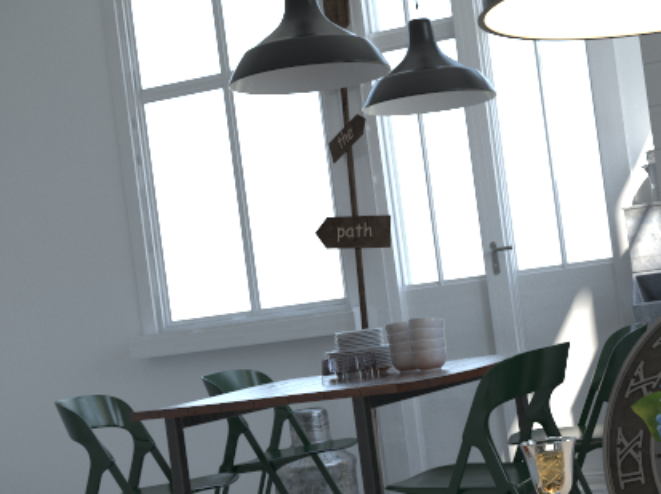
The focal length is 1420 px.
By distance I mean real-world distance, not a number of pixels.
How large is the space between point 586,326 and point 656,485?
2792mm

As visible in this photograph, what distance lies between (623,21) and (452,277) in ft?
17.6

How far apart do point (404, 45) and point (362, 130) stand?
58cm

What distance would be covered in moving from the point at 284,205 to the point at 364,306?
0.91 m

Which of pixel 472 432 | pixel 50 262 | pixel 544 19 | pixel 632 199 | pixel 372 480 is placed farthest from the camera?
pixel 50 262

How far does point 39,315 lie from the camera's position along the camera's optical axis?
897 cm

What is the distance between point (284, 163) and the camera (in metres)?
8.23

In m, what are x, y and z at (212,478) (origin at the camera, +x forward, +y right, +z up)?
(5.93, -0.48, -0.96)

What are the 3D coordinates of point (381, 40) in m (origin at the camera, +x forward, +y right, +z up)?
(7.92, 0.29, 1.14)

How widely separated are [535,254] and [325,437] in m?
1.47

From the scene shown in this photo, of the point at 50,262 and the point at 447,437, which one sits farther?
the point at 50,262

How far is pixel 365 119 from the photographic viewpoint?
7.63 metres

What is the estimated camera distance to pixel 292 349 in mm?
8156

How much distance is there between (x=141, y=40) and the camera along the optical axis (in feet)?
28.5

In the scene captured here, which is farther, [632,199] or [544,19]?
[632,199]

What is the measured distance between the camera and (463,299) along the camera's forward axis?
7.71 meters

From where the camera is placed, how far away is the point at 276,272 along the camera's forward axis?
8.27 metres

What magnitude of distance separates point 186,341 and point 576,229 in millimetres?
2376

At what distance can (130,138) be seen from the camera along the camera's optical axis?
28.3 ft

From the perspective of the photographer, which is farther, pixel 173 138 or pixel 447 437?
pixel 173 138

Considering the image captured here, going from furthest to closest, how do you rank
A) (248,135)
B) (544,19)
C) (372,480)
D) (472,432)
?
(248,135) > (372,480) > (472,432) > (544,19)

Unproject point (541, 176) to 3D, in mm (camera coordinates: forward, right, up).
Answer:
(7509, 1124, 377)

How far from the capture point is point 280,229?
27.1ft
